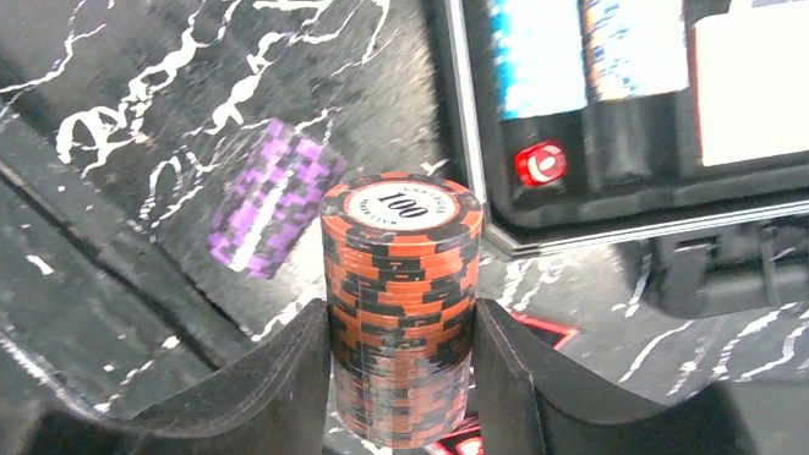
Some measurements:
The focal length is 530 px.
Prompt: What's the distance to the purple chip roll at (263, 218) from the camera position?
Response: 23.4 cm.

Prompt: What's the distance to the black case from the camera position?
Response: 23.5 cm.

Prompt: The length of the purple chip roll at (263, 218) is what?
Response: 6.8 cm.

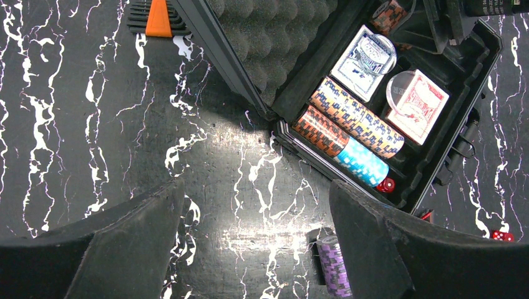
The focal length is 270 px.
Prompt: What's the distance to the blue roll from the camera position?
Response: 33.9 cm.

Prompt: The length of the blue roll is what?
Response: 6.6 cm.

